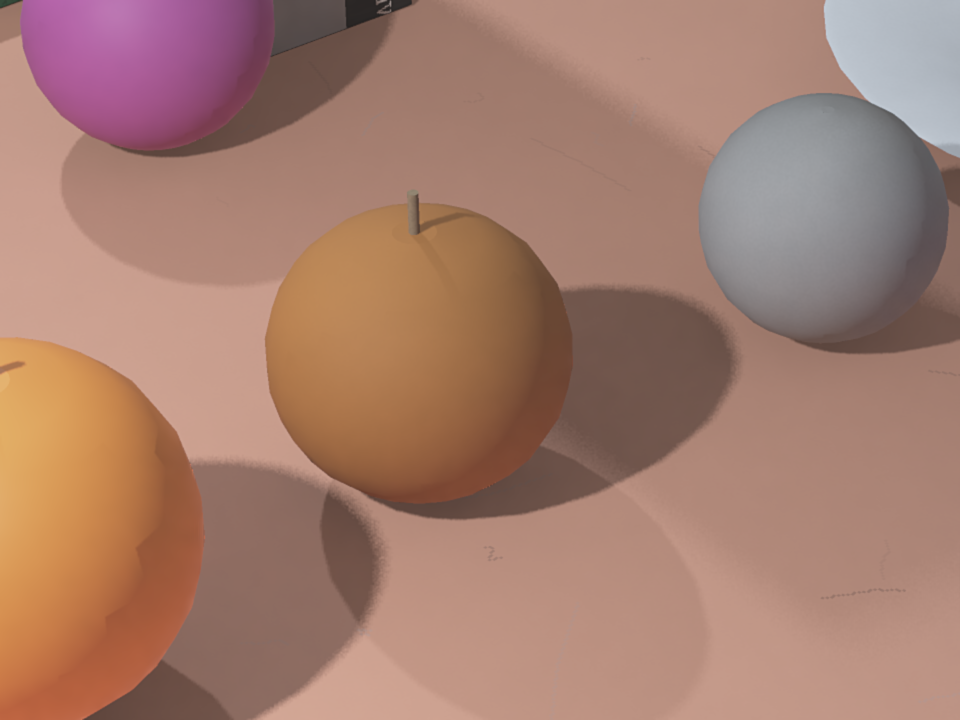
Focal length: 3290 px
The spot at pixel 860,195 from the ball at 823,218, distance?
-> 1.0 cm
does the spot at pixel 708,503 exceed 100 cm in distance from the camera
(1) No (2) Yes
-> (1) No
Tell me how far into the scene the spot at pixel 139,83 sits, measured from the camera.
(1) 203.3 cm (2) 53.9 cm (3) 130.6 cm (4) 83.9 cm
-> (4) 83.9 cm
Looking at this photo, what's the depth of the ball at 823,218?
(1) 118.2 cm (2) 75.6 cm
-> (2) 75.6 cm
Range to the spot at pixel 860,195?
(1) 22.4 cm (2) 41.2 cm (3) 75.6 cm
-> (3) 75.6 cm
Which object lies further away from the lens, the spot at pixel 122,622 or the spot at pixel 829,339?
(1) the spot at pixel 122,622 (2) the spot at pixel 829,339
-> (2) the spot at pixel 829,339
